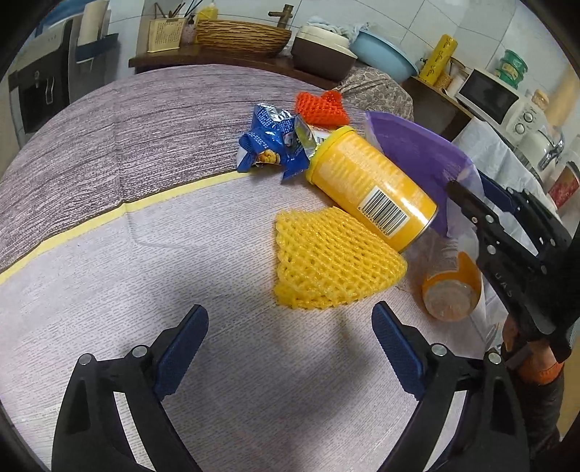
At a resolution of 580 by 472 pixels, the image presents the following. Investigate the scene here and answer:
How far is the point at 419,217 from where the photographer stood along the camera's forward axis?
156 millimetres

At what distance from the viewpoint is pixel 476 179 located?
0.143 m

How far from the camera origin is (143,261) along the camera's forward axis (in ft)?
0.406

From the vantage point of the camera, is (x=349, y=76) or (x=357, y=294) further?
(x=349, y=76)

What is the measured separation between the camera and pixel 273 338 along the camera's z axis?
0.419ft

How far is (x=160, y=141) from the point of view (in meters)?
0.191

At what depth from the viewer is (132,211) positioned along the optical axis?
139 mm

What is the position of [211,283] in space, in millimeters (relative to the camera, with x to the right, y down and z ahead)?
(-51, 26, 134)

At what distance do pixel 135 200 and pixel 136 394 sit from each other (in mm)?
152

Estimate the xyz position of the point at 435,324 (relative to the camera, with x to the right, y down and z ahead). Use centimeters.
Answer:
(14.2, 8.0, 17.4)

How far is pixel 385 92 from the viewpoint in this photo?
0.660 m

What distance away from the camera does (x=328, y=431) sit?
0.329 ft

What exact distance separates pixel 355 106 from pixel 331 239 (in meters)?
0.482

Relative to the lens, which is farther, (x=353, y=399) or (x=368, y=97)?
(x=368, y=97)

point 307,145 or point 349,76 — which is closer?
point 307,145

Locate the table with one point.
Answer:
(108,145)

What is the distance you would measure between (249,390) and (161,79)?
495mm

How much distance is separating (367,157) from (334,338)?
0.465 ft
